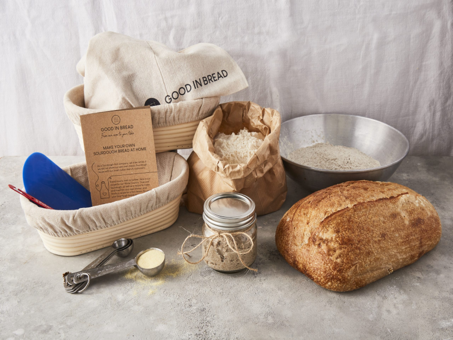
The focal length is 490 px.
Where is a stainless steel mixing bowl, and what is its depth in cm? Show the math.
Position in the image: (343, 136)
Opposite edges: (280, 146), (408, 147)
Size in pixels = sqrt((408 - 280)^2 + (147 - 146)^2) = 128 px
Actual size: about 22.7 cm
Distance = focal length * actual size / size in pixels = 490 * 22.7 / 128 = 86.9 cm
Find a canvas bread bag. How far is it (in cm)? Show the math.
Position in the image: (152, 79)
Opposite edges: (65, 94), (245, 79)
Size in pixels = sqrt((245 - 65)^2 + (94 - 79)^2) = 181 px
Actual size: about 26.8 cm
Distance = focal length * actual size / size in pixels = 490 * 26.8 / 181 = 72.6 cm
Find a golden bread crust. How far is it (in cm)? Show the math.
Position in the image: (357, 233)
Opposite edges: (277, 246), (439, 219)
Size in pixels = sqrt((439 - 277)^2 + (246 - 219)^2) = 164 px
Actual size: about 20.8 cm
Distance = focal length * actual size / size in pixels = 490 * 20.8 / 164 = 62.1 cm
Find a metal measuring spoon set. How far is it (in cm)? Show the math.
Position in the image: (101, 269)
Opposite edges: (63, 284), (160, 250)
Size in pixels = sqrt((160 - 63)^2 + (284 - 250)^2) = 103 px
Actual size: about 13.3 cm
Distance = focal length * actual size / size in pixels = 490 * 13.3 / 103 = 63.3 cm
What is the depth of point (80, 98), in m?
0.79
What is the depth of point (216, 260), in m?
0.64
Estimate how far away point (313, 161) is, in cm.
80.6
